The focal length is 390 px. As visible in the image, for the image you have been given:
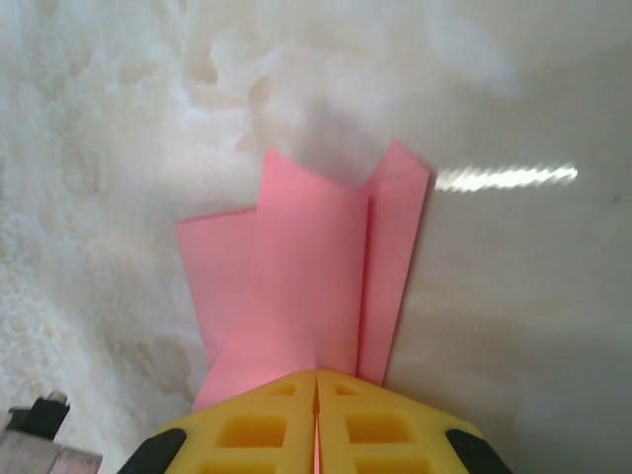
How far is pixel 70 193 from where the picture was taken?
17.0 centimetres

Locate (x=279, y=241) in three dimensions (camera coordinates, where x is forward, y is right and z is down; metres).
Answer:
(0.090, -0.008, 0.000)

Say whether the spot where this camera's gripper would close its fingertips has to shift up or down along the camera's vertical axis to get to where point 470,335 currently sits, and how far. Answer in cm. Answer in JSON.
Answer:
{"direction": "up", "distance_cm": 1.8}

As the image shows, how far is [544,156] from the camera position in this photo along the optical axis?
56 mm

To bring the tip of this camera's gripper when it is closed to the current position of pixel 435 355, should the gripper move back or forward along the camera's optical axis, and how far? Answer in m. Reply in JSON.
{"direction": "back", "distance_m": 0.018}

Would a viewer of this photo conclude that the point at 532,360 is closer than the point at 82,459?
Yes

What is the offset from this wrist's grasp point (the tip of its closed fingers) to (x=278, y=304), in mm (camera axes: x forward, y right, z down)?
(1, -10, -20)

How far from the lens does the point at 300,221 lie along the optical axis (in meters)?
0.084

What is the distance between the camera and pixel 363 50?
0.070 meters

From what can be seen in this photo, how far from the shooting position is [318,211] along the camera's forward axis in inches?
3.18

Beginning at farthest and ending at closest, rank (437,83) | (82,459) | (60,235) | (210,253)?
(60,235)
(210,253)
(82,459)
(437,83)

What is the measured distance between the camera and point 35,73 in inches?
6.49

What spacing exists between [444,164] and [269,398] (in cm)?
5.4

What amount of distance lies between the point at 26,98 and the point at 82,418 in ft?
0.615

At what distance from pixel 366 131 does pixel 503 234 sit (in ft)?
0.100

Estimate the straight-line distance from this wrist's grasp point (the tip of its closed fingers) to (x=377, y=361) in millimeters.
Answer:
19

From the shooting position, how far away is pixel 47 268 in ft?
0.705

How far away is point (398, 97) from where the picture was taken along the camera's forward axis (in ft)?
0.223

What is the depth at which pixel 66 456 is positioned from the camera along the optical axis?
8.3cm

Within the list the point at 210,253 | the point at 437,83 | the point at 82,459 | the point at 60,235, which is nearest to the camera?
the point at 437,83

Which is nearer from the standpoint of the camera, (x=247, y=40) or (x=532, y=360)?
(x=532, y=360)

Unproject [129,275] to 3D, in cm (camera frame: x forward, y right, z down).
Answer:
(15.1, -7.3, 1.3)

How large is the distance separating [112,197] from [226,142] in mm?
72

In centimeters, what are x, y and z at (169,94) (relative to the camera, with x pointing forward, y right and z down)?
(10.9, -4.1, -4.1)

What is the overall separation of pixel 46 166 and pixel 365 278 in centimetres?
17.6

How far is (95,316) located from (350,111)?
169mm
